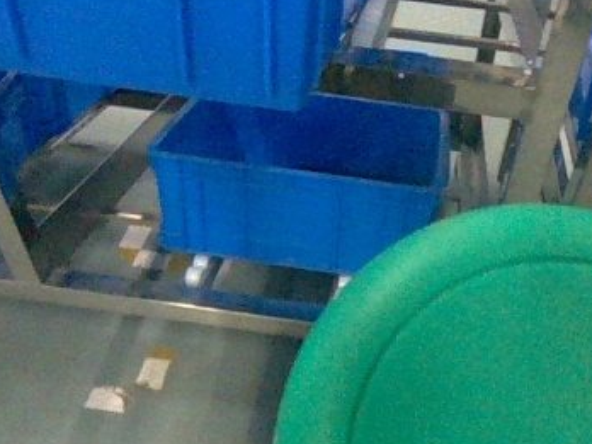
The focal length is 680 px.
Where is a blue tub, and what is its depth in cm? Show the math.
Pixel: (239, 169)
Endpoints: (152, 161), (439, 197)
Size in pixels = √((439 - 152)² + (197 - 161)²) = 289 px
Physical size ≈ 40.6 cm
Depth = focal length · physical size / size in pixels = 680 · 40.6 / 289 = 95.5 cm
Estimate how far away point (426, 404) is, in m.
0.066
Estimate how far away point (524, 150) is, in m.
0.737
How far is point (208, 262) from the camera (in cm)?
104.5
